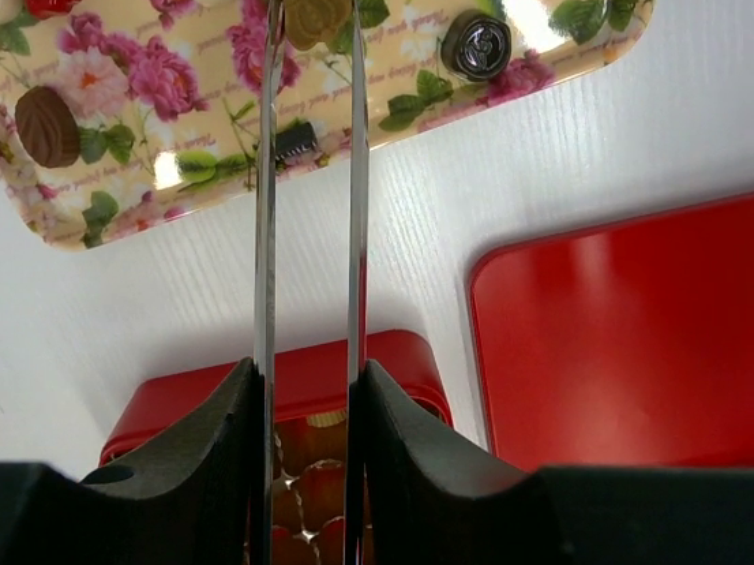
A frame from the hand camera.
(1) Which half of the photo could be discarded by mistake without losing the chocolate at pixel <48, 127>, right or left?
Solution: right
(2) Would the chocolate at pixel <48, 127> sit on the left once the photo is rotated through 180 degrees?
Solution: no
